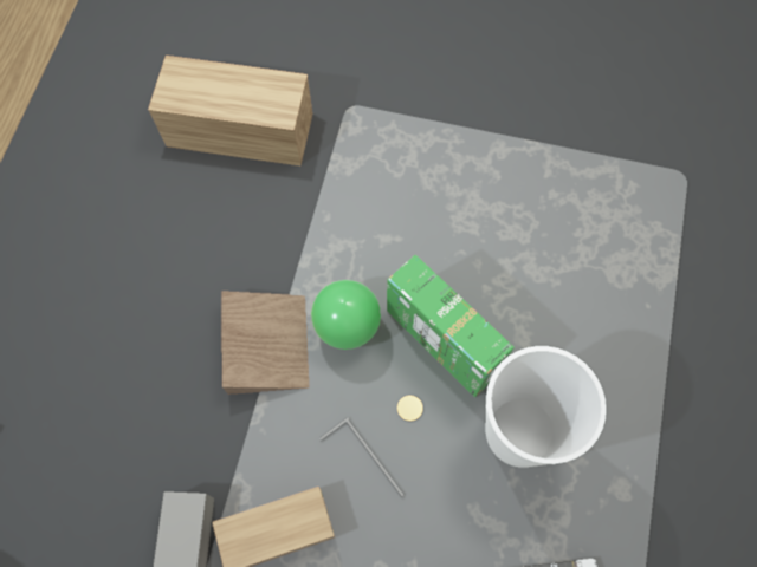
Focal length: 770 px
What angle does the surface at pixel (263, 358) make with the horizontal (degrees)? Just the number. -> 21
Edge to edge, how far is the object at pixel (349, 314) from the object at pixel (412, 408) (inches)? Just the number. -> 2.1
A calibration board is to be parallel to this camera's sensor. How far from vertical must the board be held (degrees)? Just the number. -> 69
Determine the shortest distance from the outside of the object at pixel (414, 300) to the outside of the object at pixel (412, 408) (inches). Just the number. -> 1.4
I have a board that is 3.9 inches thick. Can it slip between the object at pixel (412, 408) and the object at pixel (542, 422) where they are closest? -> No
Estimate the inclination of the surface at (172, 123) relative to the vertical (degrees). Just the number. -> 0
